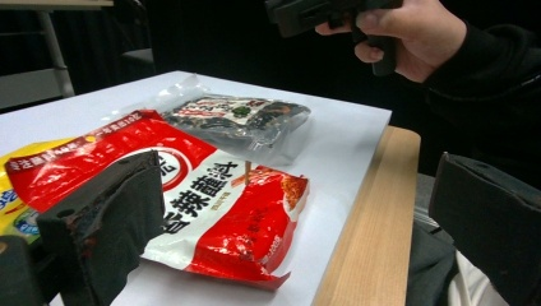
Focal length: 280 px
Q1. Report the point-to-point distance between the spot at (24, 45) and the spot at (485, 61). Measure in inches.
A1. 82 inches.

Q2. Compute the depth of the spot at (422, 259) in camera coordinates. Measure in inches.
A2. 11 inches.

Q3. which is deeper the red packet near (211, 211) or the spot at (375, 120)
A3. The spot at (375, 120).

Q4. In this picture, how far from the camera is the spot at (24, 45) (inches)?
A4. 61 inches.

